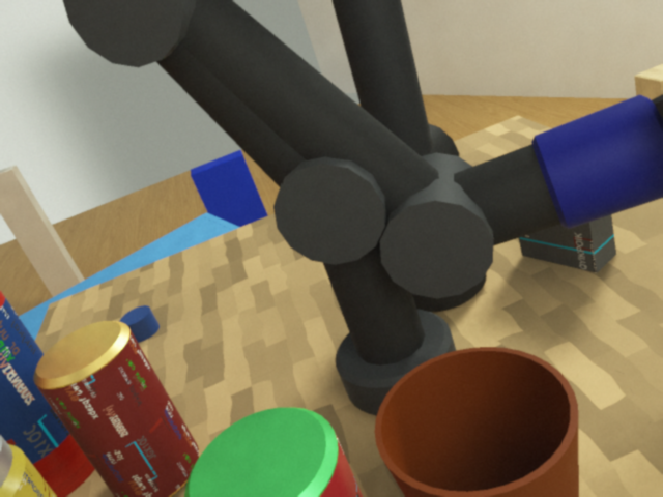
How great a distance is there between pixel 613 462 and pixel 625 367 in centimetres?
7.9

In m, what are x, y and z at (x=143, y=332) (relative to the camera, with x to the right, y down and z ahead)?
(-0.196, 0.088, 0.639)

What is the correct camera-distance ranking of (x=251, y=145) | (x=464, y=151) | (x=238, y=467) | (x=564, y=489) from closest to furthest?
1. (x=564, y=489)
2. (x=238, y=467)
3. (x=251, y=145)
4. (x=464, y=151)

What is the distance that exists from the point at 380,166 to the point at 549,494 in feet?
0.637

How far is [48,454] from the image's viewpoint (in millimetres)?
454

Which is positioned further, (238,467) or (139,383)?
(139,383)

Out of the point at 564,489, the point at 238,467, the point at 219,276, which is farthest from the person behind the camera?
the point at 219,276

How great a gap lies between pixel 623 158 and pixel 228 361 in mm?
371

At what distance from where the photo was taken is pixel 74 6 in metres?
0.323

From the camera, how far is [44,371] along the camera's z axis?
0.391 metres

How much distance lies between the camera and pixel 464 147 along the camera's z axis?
0.819 m

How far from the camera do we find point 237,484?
0.884 feet

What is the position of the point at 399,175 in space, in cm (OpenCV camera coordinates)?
(4.0, -4.3, 35.9)

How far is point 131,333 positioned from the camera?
1.345 ft

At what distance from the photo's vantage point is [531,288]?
0.507m

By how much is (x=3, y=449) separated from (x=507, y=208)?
0.310 m

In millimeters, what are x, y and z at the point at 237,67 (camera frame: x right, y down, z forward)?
(-52, -99, 338)

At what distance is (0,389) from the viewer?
1.398ft

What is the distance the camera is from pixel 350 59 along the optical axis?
447mm

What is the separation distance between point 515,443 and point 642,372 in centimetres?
13.5

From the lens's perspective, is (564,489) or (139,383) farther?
(139,383)

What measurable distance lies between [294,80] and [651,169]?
19.7 cm

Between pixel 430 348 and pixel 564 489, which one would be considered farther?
pixel 430 348
